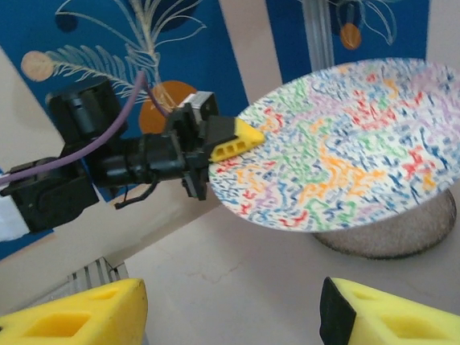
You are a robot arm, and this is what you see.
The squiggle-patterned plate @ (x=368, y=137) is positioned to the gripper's right.
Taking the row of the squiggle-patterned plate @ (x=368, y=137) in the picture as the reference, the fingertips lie below it.
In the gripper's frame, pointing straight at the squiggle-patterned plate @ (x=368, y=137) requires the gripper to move down.
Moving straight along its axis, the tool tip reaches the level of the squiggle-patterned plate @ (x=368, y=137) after 20.4 cm.
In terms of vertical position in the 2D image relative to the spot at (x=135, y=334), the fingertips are further up.
